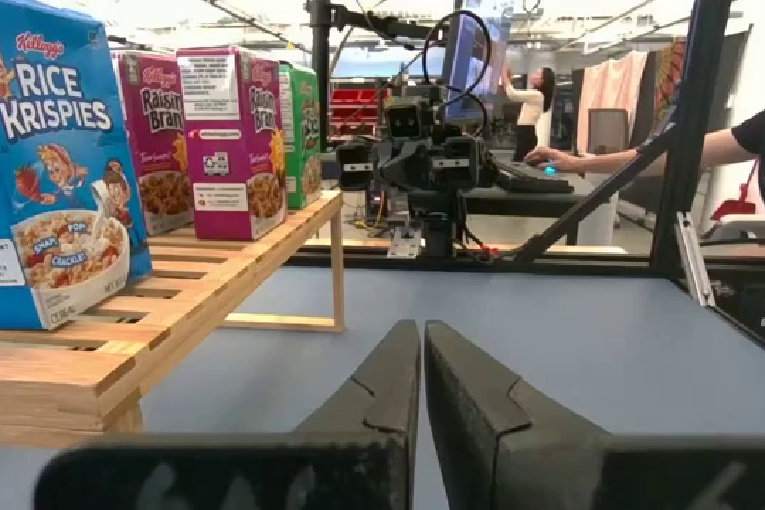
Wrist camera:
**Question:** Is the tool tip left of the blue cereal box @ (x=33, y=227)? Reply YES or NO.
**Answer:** NO

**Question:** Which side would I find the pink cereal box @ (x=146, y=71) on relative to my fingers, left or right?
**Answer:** Left

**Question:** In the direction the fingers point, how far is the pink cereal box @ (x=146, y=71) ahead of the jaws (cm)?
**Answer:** 23.2 cm

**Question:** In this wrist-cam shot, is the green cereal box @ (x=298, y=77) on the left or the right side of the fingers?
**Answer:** Left

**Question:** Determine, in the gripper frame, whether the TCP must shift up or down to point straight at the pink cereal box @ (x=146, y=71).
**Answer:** Up

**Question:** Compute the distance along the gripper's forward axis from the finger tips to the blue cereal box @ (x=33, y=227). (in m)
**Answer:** 0.066 m

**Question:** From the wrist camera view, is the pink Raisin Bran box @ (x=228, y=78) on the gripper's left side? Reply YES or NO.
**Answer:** YES

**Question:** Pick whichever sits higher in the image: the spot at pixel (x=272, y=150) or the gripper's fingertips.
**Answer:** The spot at pixel (x=272, y=150)

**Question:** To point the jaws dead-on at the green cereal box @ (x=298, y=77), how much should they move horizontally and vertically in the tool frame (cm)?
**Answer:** Left: 8.0 cm, up: 6.8 cm

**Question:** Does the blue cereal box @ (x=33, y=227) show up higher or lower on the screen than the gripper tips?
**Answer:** Higher

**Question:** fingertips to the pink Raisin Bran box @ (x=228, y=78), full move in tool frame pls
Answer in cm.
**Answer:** Left: 10.2 cm, up: 6.4 cm, forward: 19.9 cm

